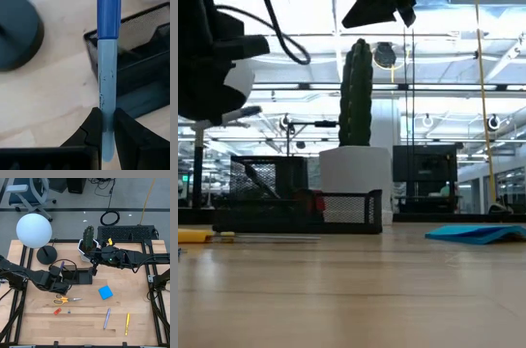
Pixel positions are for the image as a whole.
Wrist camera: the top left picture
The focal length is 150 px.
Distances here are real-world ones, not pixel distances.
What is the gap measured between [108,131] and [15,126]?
20.8cm

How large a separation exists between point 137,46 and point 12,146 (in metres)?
0.26

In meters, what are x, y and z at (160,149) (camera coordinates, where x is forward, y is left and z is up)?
(0.041, -0.021, -0.018)

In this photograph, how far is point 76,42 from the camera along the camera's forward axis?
0.918 feet

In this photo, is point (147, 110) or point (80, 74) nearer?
point (147, 110)

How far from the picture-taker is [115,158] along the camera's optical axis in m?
0.22

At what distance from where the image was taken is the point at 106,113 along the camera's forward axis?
0.10 metres

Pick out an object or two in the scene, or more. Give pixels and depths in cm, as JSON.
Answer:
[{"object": "blue pen", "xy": [107, 56], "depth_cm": 8.9}, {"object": "organizer", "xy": [165, 70], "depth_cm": 24.4}]

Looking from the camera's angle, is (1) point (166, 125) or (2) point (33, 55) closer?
(1) point (166, 125)

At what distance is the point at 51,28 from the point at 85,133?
0.881ft

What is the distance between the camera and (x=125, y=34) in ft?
0.67

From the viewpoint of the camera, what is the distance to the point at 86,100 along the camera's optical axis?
0.25 meters

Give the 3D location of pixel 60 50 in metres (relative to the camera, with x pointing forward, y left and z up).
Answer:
(0.280, 0.045, 0.062)

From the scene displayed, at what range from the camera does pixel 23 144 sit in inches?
9.69

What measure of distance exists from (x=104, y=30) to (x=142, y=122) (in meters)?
0.19

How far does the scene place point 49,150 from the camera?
0.115ft

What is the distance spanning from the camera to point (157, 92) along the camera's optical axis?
0.780 ft

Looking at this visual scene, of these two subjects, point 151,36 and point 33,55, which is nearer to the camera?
point 151,36
